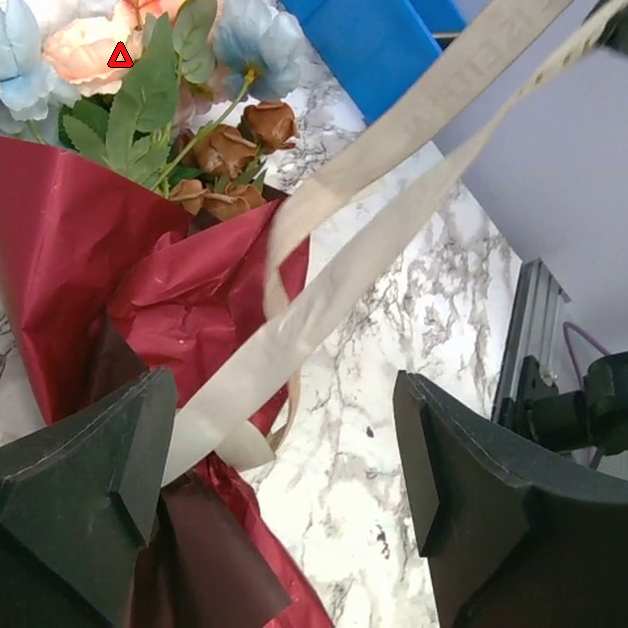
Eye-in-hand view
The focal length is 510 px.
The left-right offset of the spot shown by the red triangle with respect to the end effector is 0.091m left.
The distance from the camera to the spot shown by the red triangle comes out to 0.269m.
